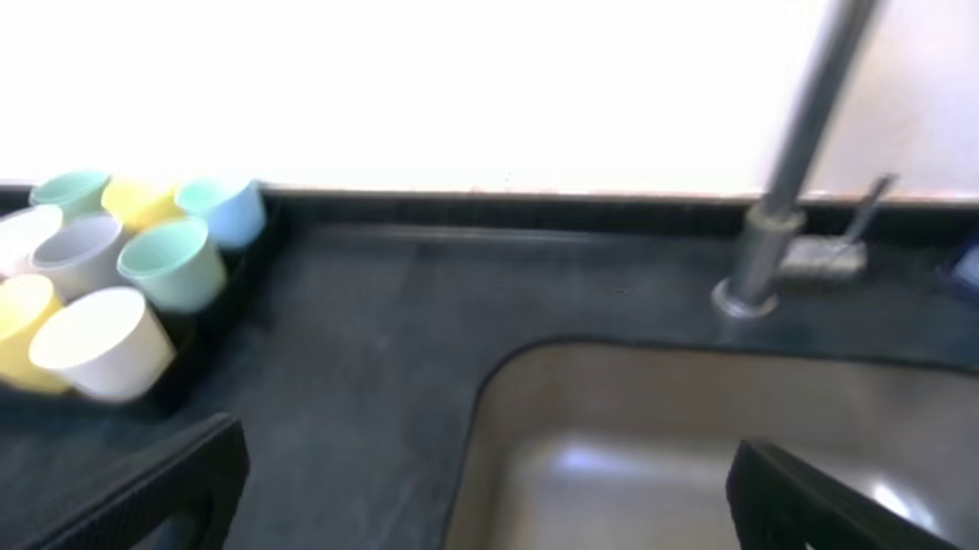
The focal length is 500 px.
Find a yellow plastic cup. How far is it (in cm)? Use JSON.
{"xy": [138, 199], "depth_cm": 51.7}
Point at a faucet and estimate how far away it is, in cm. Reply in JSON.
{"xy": [745, 300], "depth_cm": 42.8}
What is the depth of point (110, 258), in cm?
46.6
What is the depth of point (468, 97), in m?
0.469
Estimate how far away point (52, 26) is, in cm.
50.0
